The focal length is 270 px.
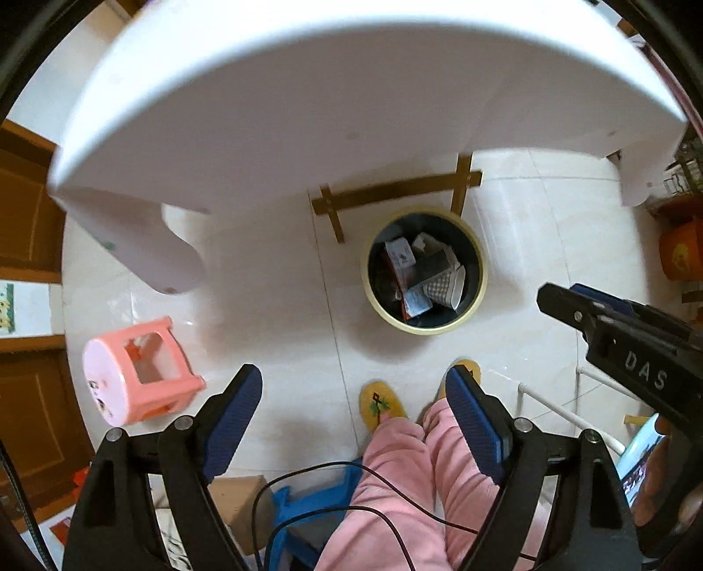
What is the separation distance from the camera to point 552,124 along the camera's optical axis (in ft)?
0.512

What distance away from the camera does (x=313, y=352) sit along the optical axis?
729mm

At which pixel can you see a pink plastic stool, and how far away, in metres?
(141, 369), 0.776 metres

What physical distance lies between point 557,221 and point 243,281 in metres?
1.021

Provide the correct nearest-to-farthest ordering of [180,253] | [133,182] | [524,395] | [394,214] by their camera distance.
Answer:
[133,182] → [180,253] → [394,214] → [524,395]

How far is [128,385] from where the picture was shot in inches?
18.68

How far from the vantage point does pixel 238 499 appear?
0.589 meters

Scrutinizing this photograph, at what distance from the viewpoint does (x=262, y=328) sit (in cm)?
74.4

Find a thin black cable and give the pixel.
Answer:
(308, 469)

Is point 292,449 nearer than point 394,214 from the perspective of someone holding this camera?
No

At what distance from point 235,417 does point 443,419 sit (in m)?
0.579

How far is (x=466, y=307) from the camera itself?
0.490 meters

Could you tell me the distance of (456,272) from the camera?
0.517m

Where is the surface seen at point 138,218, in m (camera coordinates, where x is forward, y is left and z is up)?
(0.183, 0.194, 0.072)

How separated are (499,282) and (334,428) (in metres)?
0.631

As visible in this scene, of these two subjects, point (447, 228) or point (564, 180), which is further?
point (564, 180)

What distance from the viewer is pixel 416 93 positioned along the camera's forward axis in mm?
128

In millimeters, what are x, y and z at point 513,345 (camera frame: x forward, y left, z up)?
(673, -475, -139)

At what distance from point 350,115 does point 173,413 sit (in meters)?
1.032

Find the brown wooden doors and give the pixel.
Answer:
[25,210]
